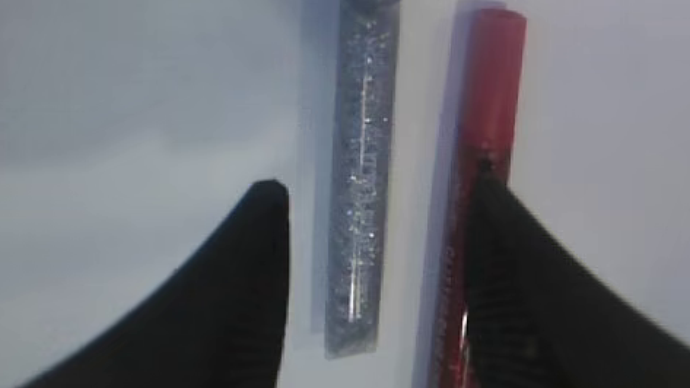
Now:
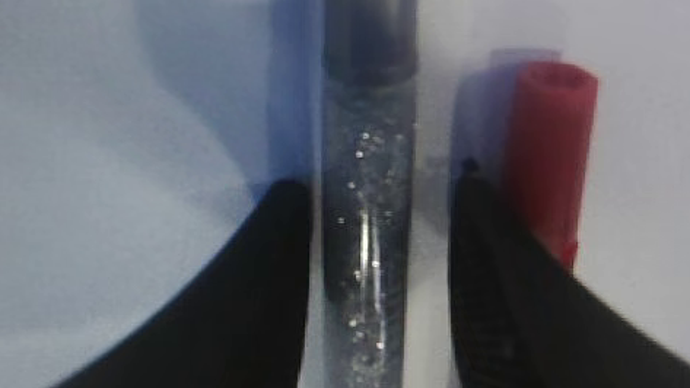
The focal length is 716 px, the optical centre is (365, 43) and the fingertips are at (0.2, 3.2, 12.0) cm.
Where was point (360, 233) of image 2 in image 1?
[357, 107]
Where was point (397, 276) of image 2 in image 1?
[382, 137]
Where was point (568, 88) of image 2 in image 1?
[508, 20]
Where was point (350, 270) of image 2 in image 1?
[350, 134]
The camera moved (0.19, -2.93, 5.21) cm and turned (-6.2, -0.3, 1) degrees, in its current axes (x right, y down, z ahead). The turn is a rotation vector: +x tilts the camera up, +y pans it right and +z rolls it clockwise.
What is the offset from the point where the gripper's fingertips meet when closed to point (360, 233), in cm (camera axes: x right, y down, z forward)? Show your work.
Same point in image 1: (357, 107)
Lens distortion: small
Corrected for the turn = (357, 107) rotated by (6.2, 0.3, -1) degrees = (361, 29)
Parallax in y = 29 - 233 = -204 px
Pixels from centre = 29 - 43 = -14 px
Depth = (focal length · move down - pixels from centre · move ahead) / parallax = (716 · (-2.93) - (-14) · 5.21) / (-204) = (-2097.88 - (-72.94)) / (-204) = -2024.94 / (-204) = 9.9 cm
Right of the camera = (x - centre x) · depth / focal length = (360 - 365) · 9.9 / 716 = -0.1 cm
Down from the camera = (y - centre y) · depth / focal length = (233 - 43) · 9.9 / 716 = 2.6 cm
From the fingertips = (right, down, depth) - fingertips = (-0.1, 2.6, 9.9) - (0.2, 3.2, 12.0) = (-0.3, -0.6, -2.1) cm
Between the fingers? maybe
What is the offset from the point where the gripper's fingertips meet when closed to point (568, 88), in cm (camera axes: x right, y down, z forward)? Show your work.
Same point in image 1: (508, 20)
Lens distortion: small
Corrected for the turn = (508, 20) rotated by (6.2, 0.3, -1) degrees = (512, -61)
Parallax in y = -61 - 88 = -149 px
Pixels from centre = -61 - 43 = -104 px
Depth = (focal length · move down - pixels from centre · move ahead) / parallax = (716 · (-2.93) - (-104) · 5.21) / (-149) = (-2097.88 - (-541.84)) / (-149) = -1556.04 / (-149) = 10.4 cm
Right of the camera = (x - centre x) · depth / focal length = (568 - 365) · 10.4 / 716 = 2.9 cm
Down from the camera = (y - centre y) · depth / focal length = (88 - 43) · 10.4 / 716 = 0.7 cm
From the fingertips = (right, down, depth) - fingertips = (2.9, 0.7, 10.4) - (0.2, 3.2, 12.0) = (2.7, -2.5, -1.6) cm
Between the fingers? no
